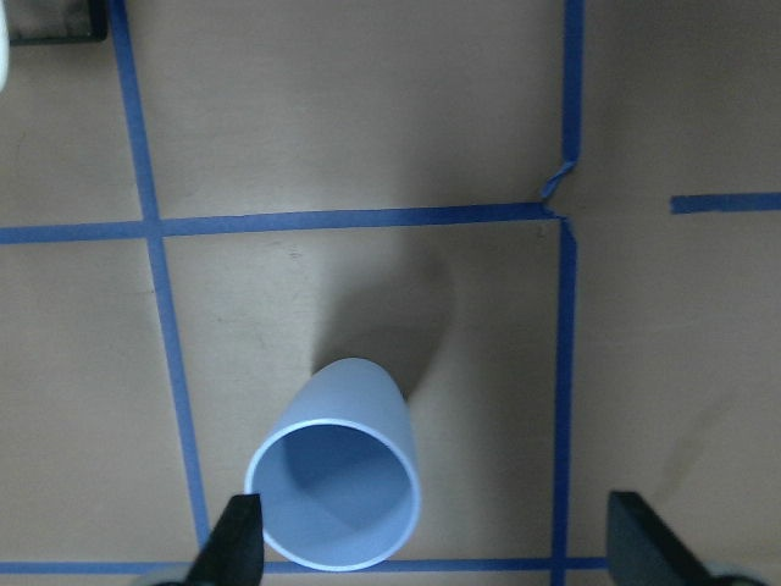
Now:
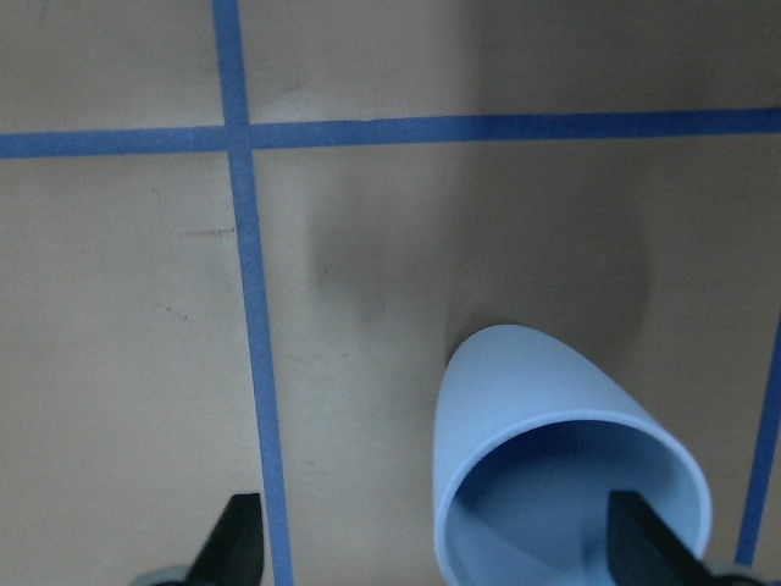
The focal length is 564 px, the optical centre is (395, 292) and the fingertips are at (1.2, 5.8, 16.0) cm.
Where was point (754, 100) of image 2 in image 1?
[514, 196]
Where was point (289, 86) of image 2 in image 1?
[184, 193]
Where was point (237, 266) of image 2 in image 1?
[157, 317]
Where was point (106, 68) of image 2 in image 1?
[61, 183]
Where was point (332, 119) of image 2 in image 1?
[216, 215]
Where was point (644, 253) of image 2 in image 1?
[452, 304]
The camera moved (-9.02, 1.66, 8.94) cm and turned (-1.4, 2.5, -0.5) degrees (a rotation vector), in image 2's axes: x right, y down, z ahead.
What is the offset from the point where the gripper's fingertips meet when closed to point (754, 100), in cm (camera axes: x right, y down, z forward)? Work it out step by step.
In image 1: (514, 196)
Lens distortion: small
With the camera's turn undone = (514, 196) rotated by (1.4, -2.5, 0.5) degrees = (490, 184)
Disparity in x = 490 - 754 = -264 px
Pixels from centre = 490 - 395 = 95 px
Depth = (focal length · move right - pixels from centre · move ahead) / disparity = (564 · (-9.02) - 95 · 8.94) / (-264) = (-5087.28 - 849.3) / (-264) = -5936.58 / (-264) = 22.5 cm
Right of the camera = (x - centre x) · depth / focal length = (754 - 395) · 22.5 / 564 = 14.3 cm
Down from the camera = (y - centre y) · depth / focal length = (100 - 292) · 22.5 / 564 = -7.7 cm
Offset = (right, down, depth) - fingertips = (14.3, -7.7, 22.5) - (1.2, 5.8, 16.0) = (13.1, -13.5, 6.5) cm
Would the fingertips close on that exact spot? no
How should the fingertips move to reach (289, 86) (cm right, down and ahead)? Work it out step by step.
In image 1: (184, 193)
Lens distortion: small
With the camera's turn undone = (184, 193) rotated by (1.4, -2.5, 0.5) degrees = (155, 175)
Disparity in x = 155 - 289 = -134 px
Pixels from centre = 155 - 395 = -240 px
Depth = (focal length · move right - pixels from centre · move ahead) / disparity = (564 · (-9.02) - (-240) · 8.94) / (-134) = (-5087.28 - (-2145.6)) / (-134) = -2941.68 / (-134) = 22.0 cm
Right of the camera = (x - centre x) · depth / focal length = (289 - 395) · 22.0 / 564 = -4.1 cm
Down from the camera = (y - centre y) · depth / focal length = (86 - 292) · 22.0 / 564 = -8.0 cm
Offset = (right, down, depth) - fingertips = (-4.1, -8.0, 22.0) - (1.2, 5.8, 16.0) = (-5.3, -13.8, 6.0) cm
Would the fingertips close on that exact spot? no
